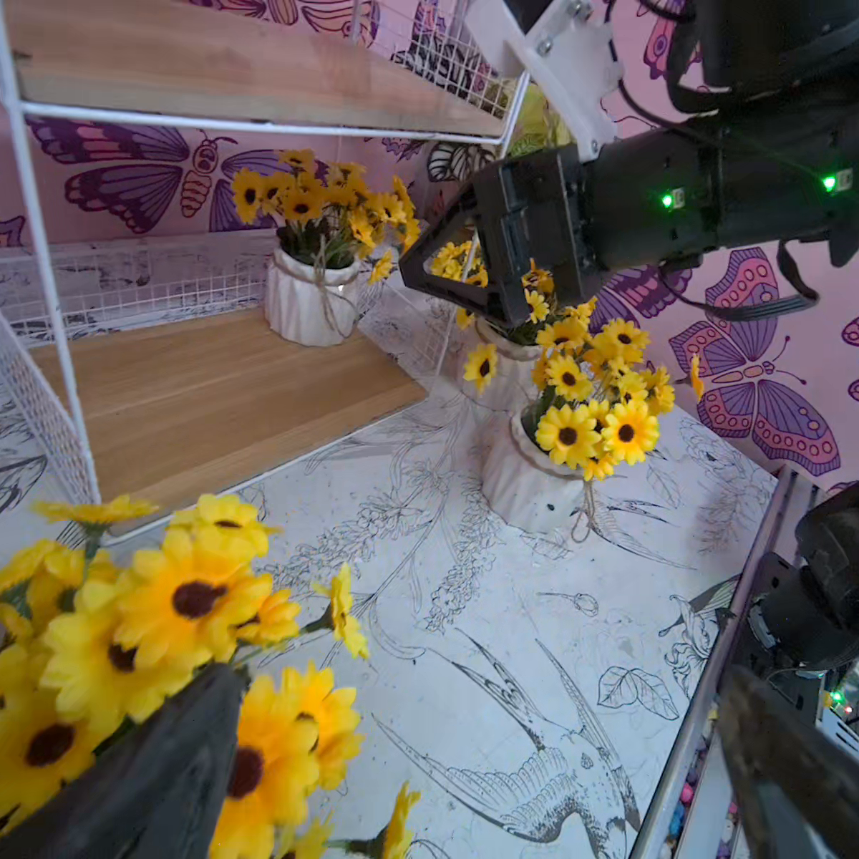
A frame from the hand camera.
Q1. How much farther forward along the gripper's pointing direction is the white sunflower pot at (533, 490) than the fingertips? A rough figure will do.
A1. 274 mm

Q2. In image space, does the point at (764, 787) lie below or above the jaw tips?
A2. below

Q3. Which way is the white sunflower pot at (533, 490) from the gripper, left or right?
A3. right

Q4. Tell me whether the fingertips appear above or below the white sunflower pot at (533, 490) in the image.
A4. below

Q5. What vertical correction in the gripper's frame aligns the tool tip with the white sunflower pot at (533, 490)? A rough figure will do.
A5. down by 144 mm

